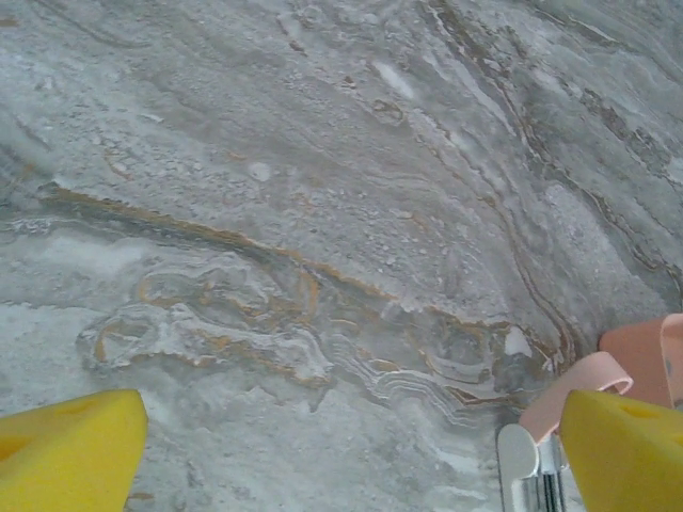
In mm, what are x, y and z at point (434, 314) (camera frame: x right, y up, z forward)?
(49, -32, 232)

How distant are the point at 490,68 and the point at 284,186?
197 millimetres

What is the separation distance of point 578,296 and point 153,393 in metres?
0.27

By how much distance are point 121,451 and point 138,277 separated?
10.1 cm

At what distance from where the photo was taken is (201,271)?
184mm

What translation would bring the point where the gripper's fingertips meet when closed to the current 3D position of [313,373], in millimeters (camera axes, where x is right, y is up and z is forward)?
(-17, -19, 101)

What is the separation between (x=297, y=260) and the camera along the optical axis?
0.20 m

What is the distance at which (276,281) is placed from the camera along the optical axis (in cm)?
19.8

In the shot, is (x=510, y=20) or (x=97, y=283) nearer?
(x=97, y=283)

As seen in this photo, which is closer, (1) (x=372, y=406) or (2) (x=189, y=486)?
(2) (x=189, y=486)

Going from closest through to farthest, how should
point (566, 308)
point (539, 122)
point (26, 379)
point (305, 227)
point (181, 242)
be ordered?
point (26, 379) < point (181, 242) < point (305, 227) < point (566, 308) < point (539, 122)

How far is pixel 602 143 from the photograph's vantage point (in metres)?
0.35

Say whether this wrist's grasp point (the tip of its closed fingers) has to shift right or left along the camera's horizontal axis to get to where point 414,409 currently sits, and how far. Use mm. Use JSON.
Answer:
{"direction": "right", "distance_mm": 33}

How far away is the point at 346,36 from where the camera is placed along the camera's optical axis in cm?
25.5

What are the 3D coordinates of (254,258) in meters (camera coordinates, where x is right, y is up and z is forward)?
(-0.043, -0.001, 0.196)

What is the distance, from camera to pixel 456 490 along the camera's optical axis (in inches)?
8.28

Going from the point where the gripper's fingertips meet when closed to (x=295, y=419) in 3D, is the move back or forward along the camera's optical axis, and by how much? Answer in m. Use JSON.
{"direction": "forward", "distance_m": 0.092}

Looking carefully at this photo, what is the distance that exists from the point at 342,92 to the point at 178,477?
208 millimetres

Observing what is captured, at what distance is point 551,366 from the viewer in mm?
259

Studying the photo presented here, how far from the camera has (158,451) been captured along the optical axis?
0.525 ft

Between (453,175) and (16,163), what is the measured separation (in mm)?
222

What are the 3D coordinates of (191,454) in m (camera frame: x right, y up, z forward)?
(-0.061, -0.079, 0.165)

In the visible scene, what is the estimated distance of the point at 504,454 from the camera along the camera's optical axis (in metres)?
0.22

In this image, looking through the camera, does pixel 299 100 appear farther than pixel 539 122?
No

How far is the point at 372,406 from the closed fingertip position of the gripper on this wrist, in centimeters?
11.6

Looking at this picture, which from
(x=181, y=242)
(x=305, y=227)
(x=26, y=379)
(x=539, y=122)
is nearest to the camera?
(x=26, y=379)

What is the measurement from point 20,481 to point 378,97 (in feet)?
0.79
